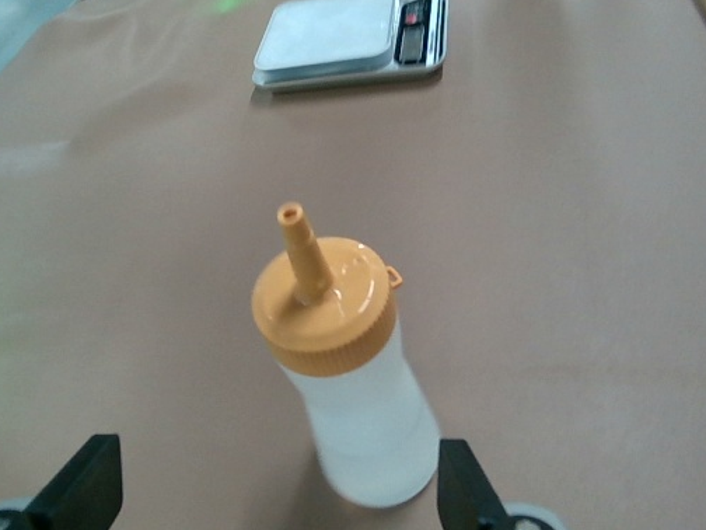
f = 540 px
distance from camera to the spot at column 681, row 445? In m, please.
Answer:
The depth is 0.295 meters.
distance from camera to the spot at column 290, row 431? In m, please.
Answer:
The depth is 0.337 meters.
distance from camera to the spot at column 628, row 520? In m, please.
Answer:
The depth is 0.277 meters.
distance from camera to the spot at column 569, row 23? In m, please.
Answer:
The depth is 0.559 meters.
